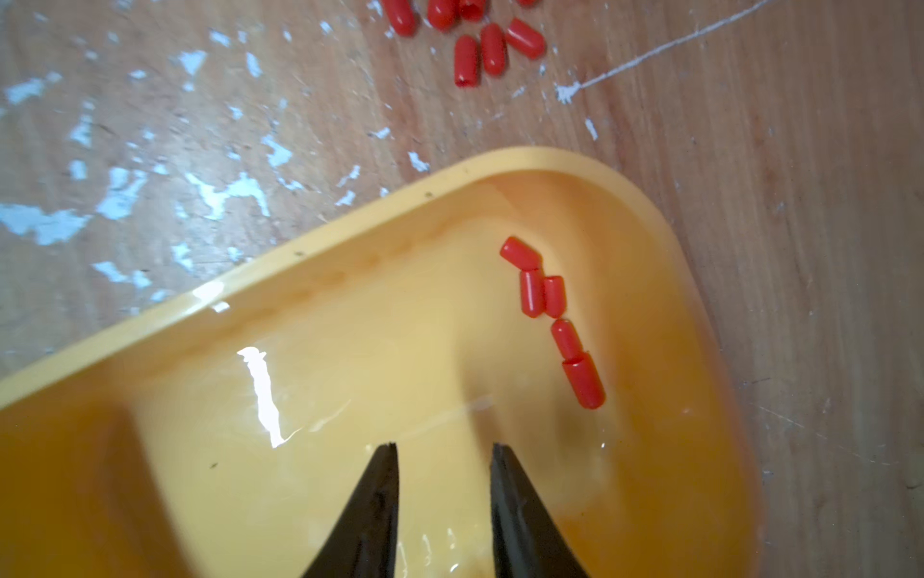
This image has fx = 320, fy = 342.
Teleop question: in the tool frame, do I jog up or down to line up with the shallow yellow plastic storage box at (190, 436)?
Down.

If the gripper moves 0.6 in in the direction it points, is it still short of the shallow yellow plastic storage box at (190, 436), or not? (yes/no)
Yes.

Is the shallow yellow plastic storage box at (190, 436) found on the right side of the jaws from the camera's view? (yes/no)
No.

